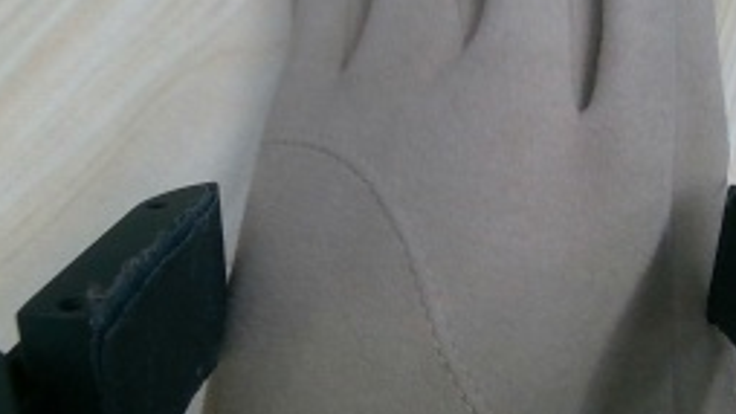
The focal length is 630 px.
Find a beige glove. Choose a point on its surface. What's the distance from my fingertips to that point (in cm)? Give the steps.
Where the fingertips would meet: pixel (468, 221), depth ≈ 11.4 cm
Beige glove: pixel (549, 111), depth ≈ 12.5 cm
Forward = object depth - fingertip depth = 12.5 - 11.4 = 1.1 cm
Right of the fingertips ≈ 1.7 cm
Down from the fingertips ≈ -2.1 cm
Distance = √(forward² + right² + down²) = √(1.1² + 1.7² + (-2.1)²) = 2.9 cm
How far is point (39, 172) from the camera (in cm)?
13.4
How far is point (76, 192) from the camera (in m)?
0.133
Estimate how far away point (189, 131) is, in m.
0.140
